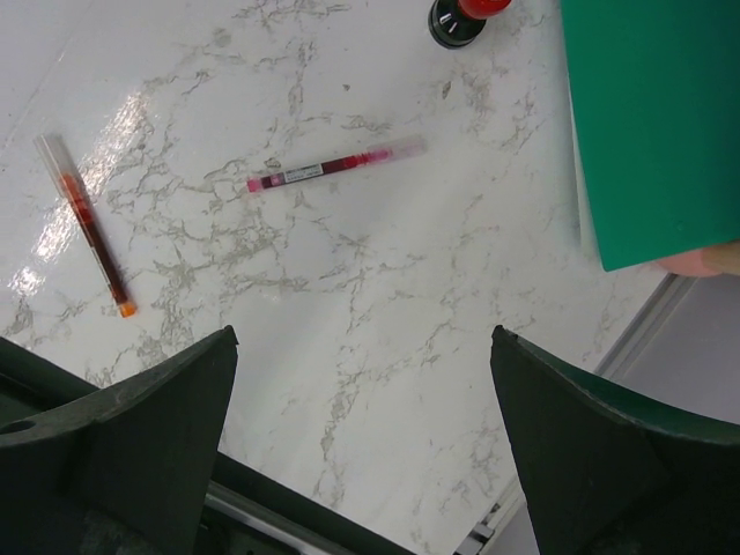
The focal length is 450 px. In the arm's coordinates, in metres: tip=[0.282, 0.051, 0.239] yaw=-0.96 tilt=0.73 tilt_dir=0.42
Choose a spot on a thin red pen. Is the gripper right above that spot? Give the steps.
Thin red pen: pixel (63, 170)
Where the gripper would land: (316, 261)
Error right in the picture ≈ -0.184 m
Error up in the picture ≈ 0.072 m
Picture right, in the arm's axes = (cos(yaw), sin(yaw)) = (cos(-0.96), sin(-0.96)) = (0.574, -0.819)
Picture up, in the arm's axes = (-sin(yaw), cos(yaw)) = (0.819, 0.574)
Move = error right × picture right + error up × picture up = -0.184 × (0.574, -0.819) + 0.072 × (0.819, 0.574) = (-0.047, 0.192) m
New position = tip + move = (0.282, 0.051) + (-0.047, 0.192) = (0.235, 0.243) m
Distance to move = √((-0.047)² + 0.192²) = 0.198 m
Lined up (within 0.02 m)? 0.198 ≥ 0.02, so no
